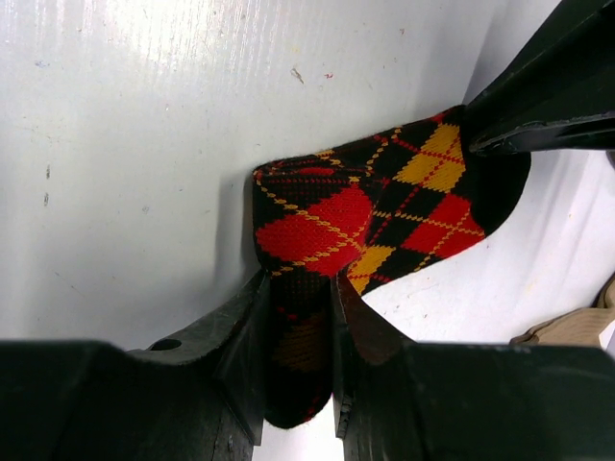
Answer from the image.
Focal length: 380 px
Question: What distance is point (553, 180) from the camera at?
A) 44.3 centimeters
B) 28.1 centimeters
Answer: B)

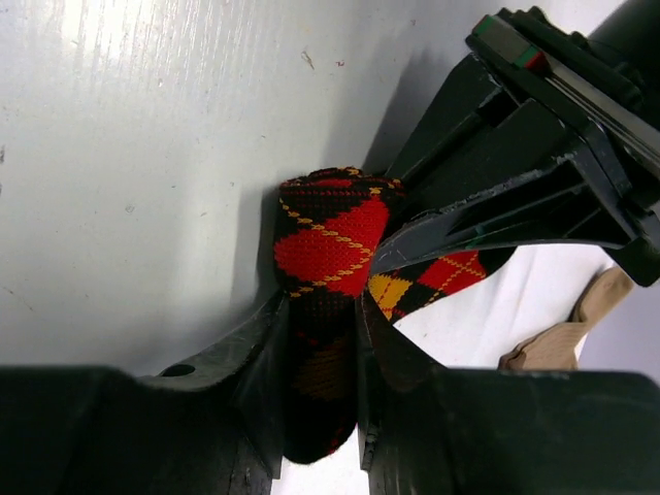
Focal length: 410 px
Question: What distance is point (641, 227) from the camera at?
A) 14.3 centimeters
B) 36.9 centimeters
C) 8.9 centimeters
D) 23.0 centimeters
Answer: A)

